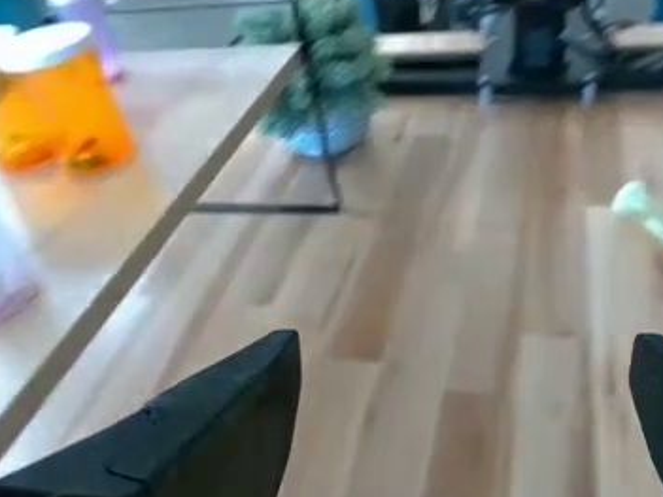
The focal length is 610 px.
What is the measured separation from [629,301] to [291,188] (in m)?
0.317

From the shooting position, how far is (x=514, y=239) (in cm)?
45.5

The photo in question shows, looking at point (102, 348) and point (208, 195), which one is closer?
point (102, 348)

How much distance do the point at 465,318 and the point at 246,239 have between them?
0.684 ft

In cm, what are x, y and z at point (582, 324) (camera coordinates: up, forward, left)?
(-4.9, 37.6, -16.2)

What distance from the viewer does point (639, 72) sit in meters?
0.586

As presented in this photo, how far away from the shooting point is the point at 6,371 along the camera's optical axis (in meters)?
0.236

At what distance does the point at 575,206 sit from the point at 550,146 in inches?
3.91

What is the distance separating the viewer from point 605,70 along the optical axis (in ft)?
1.941

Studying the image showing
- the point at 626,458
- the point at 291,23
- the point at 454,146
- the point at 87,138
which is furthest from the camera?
the point at 454,146

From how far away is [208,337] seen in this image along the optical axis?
443mm

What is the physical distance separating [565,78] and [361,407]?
1.383 ft

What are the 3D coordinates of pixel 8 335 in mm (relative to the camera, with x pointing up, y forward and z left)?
(-33, 252, 121)

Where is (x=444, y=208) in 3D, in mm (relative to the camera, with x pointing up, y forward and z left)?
(33, 504, -95)

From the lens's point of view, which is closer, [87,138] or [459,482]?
[459,482]

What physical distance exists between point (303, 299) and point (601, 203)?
24.8 cm

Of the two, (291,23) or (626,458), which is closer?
(626,458)

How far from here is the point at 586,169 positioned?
506 mm

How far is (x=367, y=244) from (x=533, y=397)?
19.3 cm

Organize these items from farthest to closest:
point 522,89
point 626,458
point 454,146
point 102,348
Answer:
point 522,89
point 454,146
point 102,348
point 626,458

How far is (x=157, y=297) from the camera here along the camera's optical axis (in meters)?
0.490

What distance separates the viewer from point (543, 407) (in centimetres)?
33.6

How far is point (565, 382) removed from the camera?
0.345 metres
